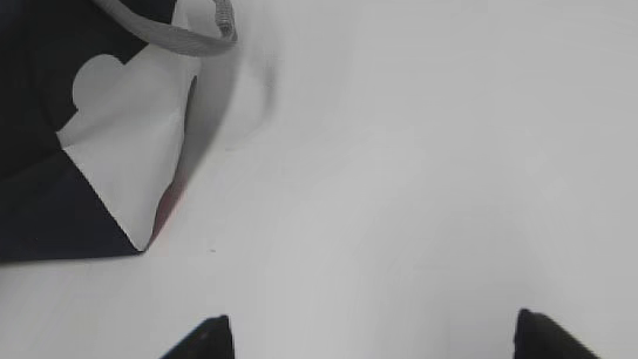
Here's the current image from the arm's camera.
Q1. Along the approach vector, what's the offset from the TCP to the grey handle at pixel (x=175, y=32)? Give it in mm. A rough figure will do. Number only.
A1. 286

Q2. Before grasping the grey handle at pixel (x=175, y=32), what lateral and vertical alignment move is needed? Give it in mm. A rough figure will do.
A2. left by 118, then up by 39

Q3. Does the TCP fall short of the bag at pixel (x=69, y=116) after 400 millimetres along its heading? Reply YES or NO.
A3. NO

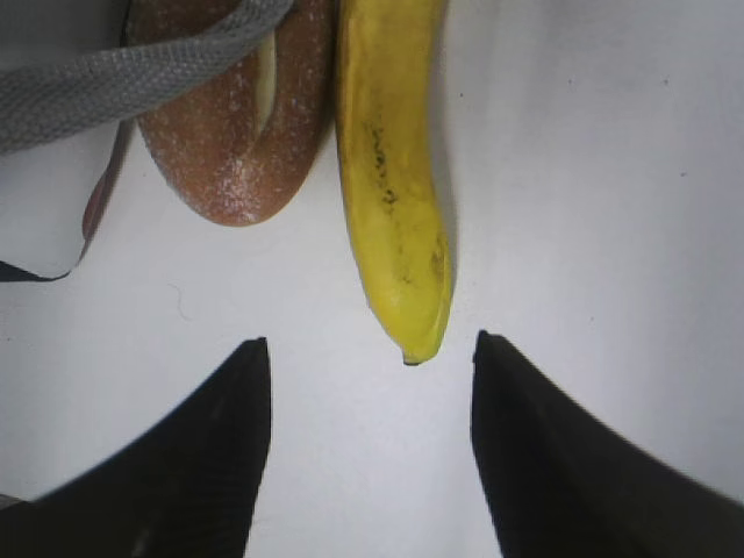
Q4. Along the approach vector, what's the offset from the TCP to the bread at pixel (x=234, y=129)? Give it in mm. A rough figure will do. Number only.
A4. 87

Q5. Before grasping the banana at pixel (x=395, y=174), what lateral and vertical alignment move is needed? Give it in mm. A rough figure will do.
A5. right by 11, then up by 17

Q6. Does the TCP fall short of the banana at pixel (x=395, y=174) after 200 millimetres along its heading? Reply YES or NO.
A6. NO

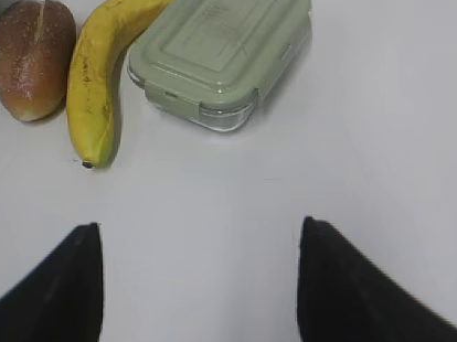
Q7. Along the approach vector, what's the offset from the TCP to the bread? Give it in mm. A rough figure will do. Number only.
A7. 305

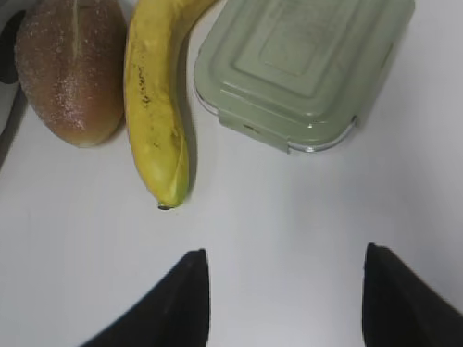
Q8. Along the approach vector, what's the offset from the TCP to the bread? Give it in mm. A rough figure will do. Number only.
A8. 189

